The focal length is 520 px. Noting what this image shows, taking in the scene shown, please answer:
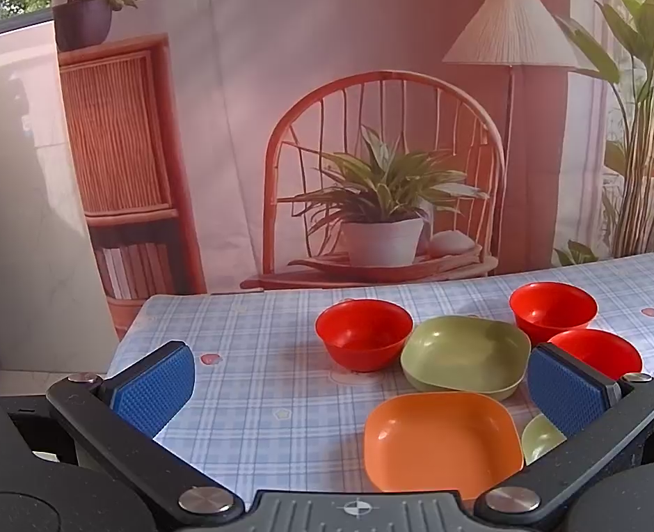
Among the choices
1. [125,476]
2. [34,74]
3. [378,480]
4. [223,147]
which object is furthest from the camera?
[34,74]

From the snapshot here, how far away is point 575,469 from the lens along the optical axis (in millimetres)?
66

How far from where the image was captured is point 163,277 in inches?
35.88

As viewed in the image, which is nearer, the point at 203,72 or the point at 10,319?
the point at 203,72

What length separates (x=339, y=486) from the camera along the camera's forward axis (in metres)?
0.47

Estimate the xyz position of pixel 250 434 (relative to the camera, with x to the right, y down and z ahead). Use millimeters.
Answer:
(-84, 182, 542)

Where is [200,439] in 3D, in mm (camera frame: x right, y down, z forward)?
(-137, 189, 532)

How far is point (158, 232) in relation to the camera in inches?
34.45

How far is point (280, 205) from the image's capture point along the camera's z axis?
34.18 inches

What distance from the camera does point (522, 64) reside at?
0.77 metres

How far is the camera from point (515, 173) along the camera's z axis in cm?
86.3

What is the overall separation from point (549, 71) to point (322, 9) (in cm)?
39.1

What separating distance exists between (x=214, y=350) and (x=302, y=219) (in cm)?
29.5

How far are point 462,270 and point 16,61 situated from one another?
3.829ft

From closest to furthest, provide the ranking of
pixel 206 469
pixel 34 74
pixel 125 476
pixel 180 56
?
pixel 125 476 < pixel 206 469 < pixel 180 56 < pixel 34 74

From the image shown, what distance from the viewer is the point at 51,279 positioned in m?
1.33

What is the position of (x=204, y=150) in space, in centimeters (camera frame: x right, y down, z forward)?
(-20.0, -18.5, 81.7)

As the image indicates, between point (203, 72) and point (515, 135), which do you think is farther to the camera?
point (515, 135)

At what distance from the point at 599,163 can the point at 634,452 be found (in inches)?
36.53

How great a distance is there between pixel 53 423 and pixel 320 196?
787 millimetres

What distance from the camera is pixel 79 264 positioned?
1.31 metres

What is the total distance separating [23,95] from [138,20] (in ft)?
2.05

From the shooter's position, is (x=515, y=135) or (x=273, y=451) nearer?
(x=273, y=451)
